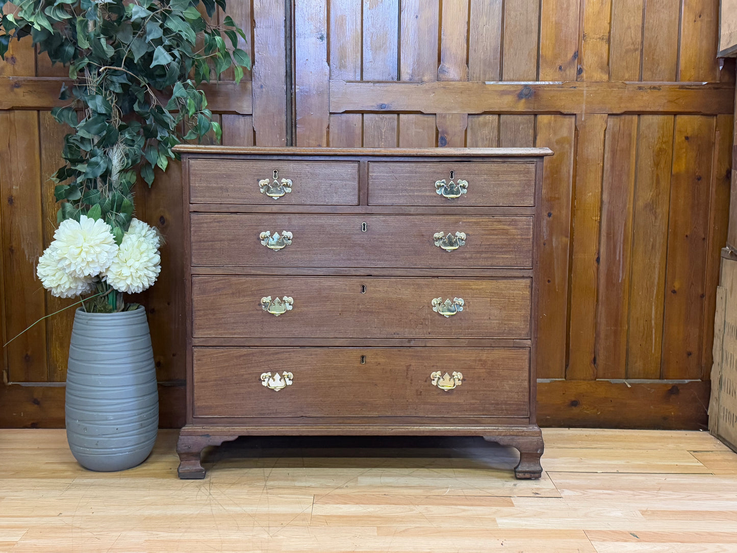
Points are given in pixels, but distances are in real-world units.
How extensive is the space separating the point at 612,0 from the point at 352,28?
0.98 m

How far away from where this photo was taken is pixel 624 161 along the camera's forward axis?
218 cm

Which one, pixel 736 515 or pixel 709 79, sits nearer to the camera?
pixel 736 515

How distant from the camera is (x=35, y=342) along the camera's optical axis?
2195mm

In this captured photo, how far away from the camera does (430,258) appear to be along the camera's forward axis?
173 cm

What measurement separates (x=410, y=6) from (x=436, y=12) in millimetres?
97

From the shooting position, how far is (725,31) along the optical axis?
209cm

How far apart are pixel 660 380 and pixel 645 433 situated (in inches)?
8.7

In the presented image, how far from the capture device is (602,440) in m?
2.13

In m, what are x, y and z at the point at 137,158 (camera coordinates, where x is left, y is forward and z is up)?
(0.78, 1.92, 0.40)

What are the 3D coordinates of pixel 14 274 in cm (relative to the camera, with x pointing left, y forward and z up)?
(135, 217, 1)

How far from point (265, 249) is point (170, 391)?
2.80 ft

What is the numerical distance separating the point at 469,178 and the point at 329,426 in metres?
0.87

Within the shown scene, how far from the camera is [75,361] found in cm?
183

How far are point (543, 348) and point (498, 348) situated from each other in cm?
58

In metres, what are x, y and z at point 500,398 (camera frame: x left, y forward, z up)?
(-0.41, 1.77, -0.38)

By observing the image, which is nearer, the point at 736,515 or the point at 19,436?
the point at 736,515

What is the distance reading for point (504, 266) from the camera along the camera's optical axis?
1.73 meters

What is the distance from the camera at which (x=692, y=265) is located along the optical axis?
2.22 m

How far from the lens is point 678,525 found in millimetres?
1547

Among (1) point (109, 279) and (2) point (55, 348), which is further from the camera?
(2) point (55, 348)
